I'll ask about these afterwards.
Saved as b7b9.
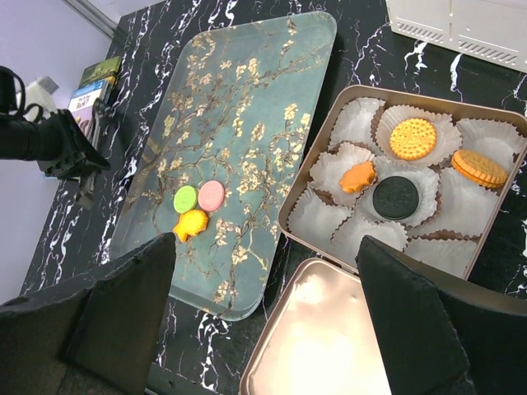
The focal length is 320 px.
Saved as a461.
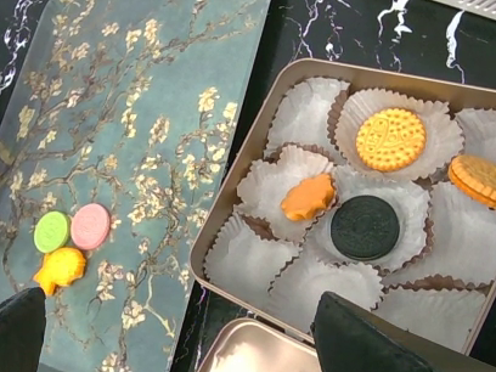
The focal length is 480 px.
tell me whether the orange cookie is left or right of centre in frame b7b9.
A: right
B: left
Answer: A
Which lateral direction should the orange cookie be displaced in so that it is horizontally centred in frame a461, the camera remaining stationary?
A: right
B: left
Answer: B
